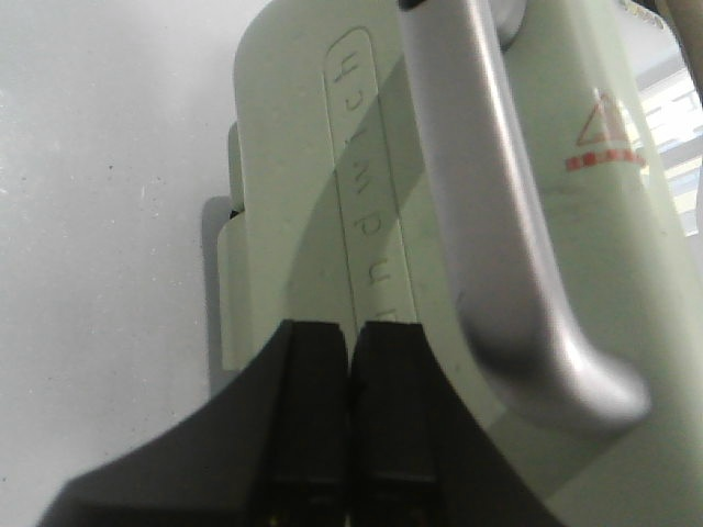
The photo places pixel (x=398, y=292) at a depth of 169 mm.
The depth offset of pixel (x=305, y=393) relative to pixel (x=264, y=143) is -149 mm.
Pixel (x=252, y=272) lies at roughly 237 mm from the camera.
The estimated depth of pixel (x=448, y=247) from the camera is 109 mm.
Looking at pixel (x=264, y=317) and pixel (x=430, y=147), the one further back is pixel (x=264, y=317).
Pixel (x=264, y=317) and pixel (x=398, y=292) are 76 mm apart.
